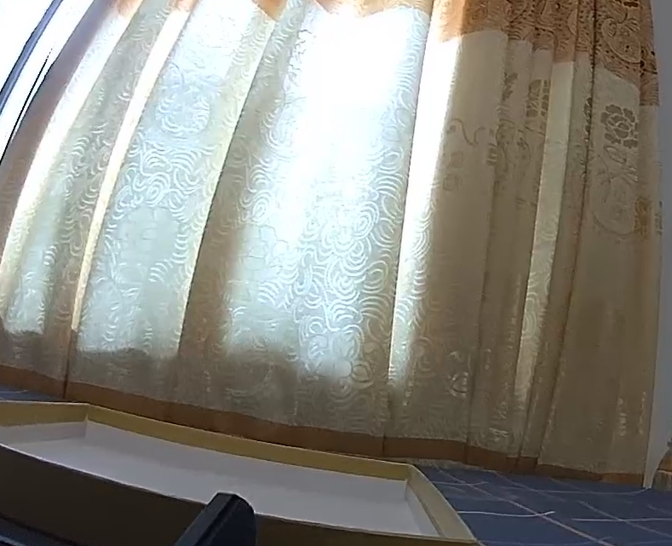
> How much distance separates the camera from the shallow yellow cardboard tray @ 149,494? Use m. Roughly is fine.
0.18m
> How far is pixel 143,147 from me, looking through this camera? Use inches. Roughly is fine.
30in
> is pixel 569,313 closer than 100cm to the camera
Yes
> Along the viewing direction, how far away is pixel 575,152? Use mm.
748mm
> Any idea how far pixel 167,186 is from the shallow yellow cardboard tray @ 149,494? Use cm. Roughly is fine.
64cm
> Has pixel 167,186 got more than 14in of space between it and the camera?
Yes
